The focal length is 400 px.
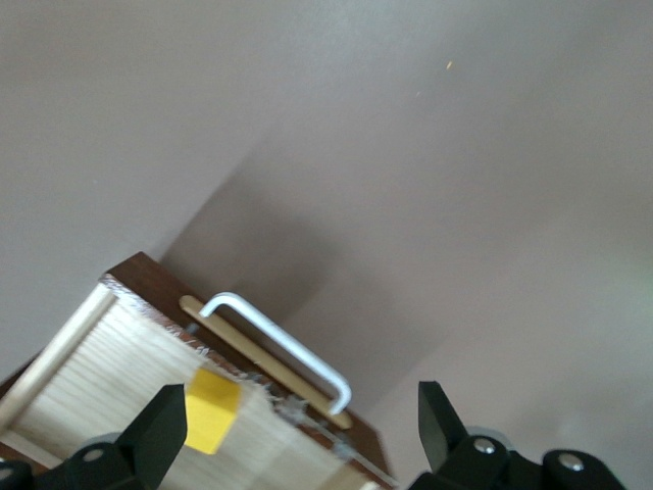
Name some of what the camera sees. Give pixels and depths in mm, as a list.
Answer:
- yellow block (211, 409): 351 mm
- handle (285, 338): 366 mm

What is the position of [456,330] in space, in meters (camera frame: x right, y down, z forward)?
(0.171, 0.112, 0.529)

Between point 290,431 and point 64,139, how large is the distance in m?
0.41

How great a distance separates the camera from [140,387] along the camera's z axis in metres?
0.40

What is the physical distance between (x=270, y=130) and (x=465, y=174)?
236 millimetres

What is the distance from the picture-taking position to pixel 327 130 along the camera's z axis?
0.45 m

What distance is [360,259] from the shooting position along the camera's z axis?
0.50m

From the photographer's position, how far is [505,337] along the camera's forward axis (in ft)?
1.75

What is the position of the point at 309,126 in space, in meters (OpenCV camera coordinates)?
(-0.022, -0.138, 0.452)

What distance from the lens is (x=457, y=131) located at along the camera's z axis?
0.46m

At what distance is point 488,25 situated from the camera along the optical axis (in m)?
0.43

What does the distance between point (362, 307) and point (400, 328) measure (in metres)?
0.06

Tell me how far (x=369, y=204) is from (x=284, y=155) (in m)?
0.12

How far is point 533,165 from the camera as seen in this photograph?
474 mm

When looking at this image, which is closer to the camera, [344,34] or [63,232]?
[344,34]

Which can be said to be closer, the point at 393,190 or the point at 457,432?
the point at 457,432

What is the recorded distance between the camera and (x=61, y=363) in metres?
0.38

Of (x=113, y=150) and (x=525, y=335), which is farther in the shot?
(x=525, y=335)
